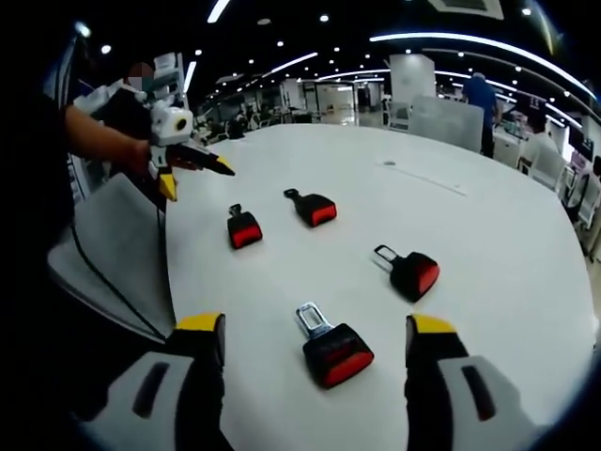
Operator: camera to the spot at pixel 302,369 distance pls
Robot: Estimated at 5.8 inches.
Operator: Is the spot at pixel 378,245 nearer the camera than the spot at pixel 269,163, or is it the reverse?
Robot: The spot at pixel 378,245 is the nearer one.
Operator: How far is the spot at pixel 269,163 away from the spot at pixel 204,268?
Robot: It comes to 19.0 inches.
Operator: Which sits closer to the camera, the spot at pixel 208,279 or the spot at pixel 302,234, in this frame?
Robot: The spot at pixel 208,279 sits closer.
